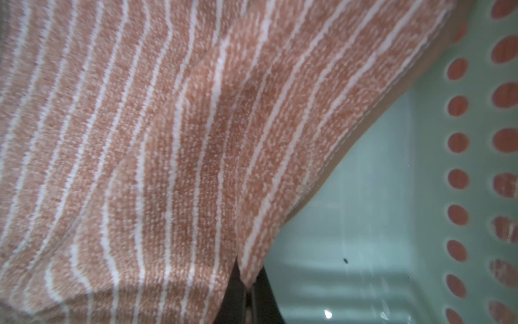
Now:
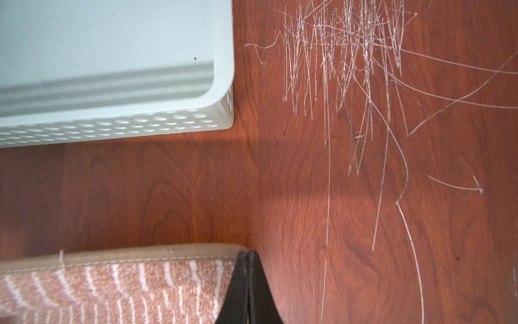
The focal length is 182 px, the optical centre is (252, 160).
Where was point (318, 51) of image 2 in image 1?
out of view
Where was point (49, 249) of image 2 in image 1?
out of view
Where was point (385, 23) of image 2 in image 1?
out of view
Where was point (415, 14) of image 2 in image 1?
out of view
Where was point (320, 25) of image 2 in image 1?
out of view
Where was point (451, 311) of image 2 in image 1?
out of view
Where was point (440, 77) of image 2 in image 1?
out of view
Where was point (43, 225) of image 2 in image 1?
out of view
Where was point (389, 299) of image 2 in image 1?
out of view
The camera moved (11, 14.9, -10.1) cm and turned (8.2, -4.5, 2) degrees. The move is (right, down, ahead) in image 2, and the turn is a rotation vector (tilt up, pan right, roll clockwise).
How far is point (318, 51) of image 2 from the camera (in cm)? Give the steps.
Match in image 1: out of view, so can't triangulate
Estimated depth ≈ 17.8 cm
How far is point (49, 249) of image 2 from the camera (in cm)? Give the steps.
Match in image 1: out of view, so can't triangulate
Estimated depth ≈ 18.7 cm
